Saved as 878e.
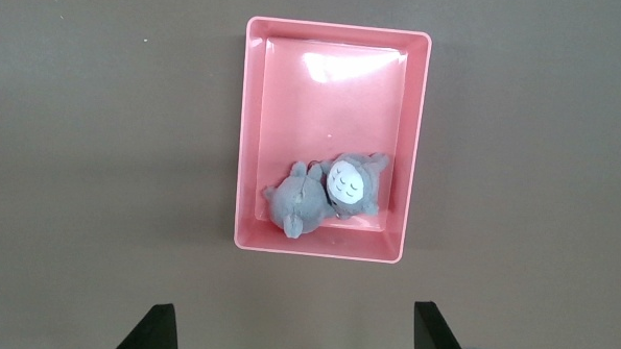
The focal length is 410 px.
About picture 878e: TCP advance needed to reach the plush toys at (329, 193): 44 cm
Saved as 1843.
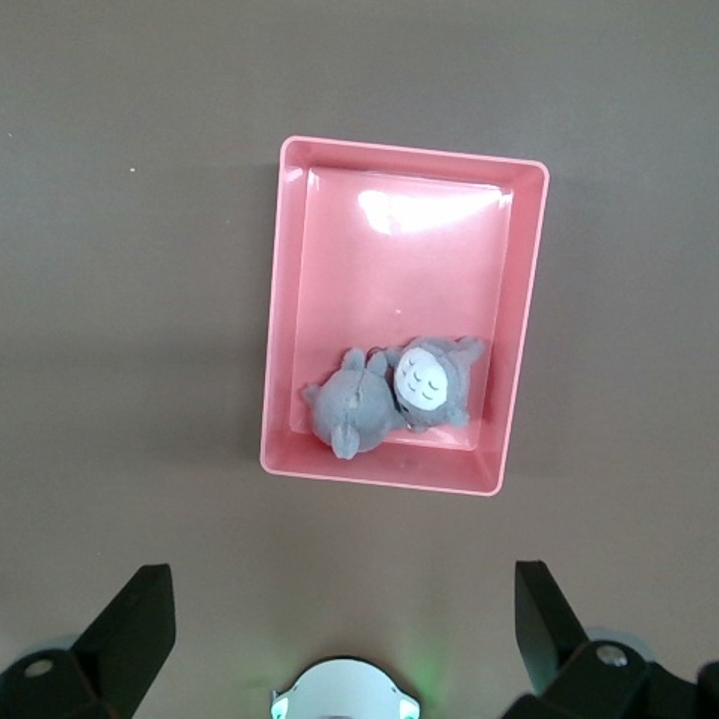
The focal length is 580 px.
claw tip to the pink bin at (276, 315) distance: 42 cm
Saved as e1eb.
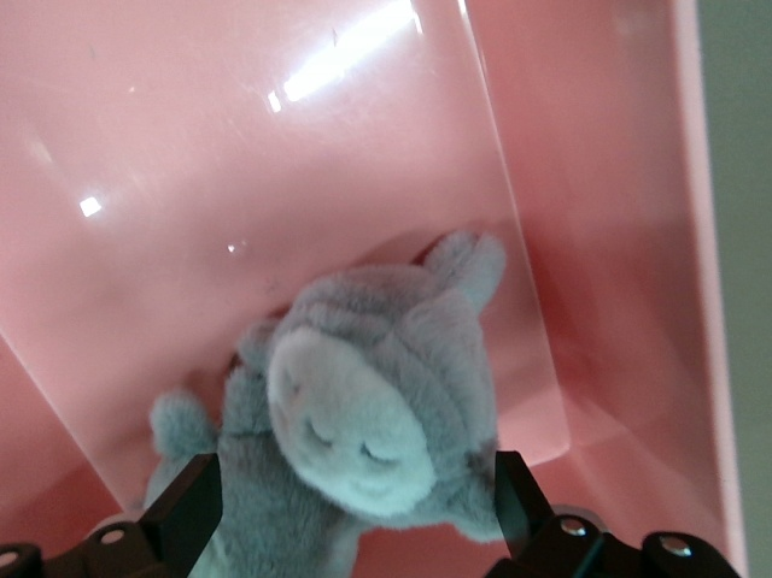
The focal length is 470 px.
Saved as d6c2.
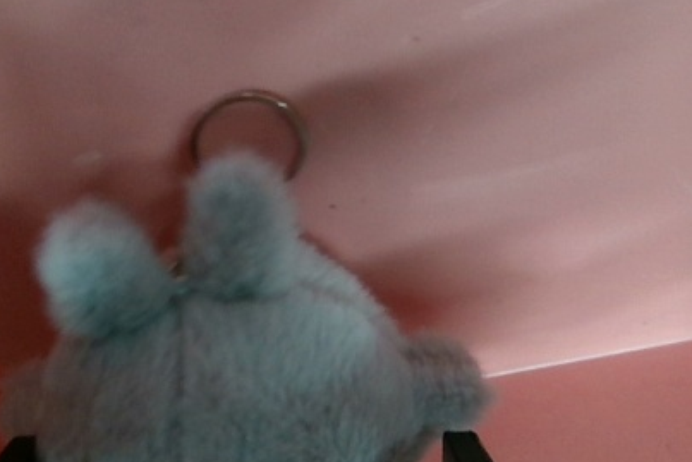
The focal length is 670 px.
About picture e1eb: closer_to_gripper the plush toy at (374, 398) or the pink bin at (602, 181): the plush toy
